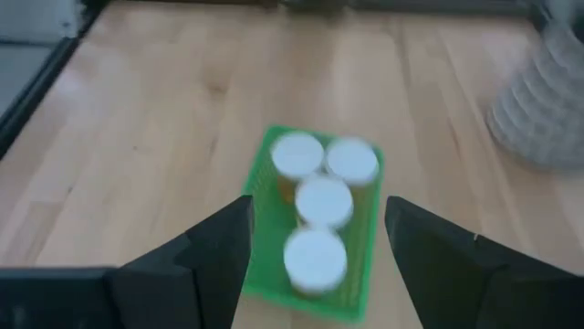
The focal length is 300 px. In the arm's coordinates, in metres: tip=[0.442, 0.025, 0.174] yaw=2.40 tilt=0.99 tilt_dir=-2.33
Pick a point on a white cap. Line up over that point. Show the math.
White cap: at (315, 252)
Spot straight below the gripper: (302, 289)
Gap right in the image: about 0.010 m
Gap up in the image: about 0.025 m
Image right, in the arm's axes = (cos(yaw), sin(yaw)) = (cos(2.40), sin(2.40)) = (-0.737, 0.675)
Image up, in the arm's axes = (-sin(yaw), cos(yaw)) = (-0.675, -0.737)
Move = gap right * image right + gap up * image up = 0.010 * (-0.737, 0.675) + 0.025 * (-0.675, -0.737) = (-0.024, -0.012) m
New position = tip + move = (0.442, 0.025) + (-0.024, -0.012) = (0.418, 0.013) m
Length of the move = sqrt((-0.024)^2 + (-0.012)^2) = 0.027 m
Lined up before moving (within 0.02 m)? 0.027 >= 0.02, so no
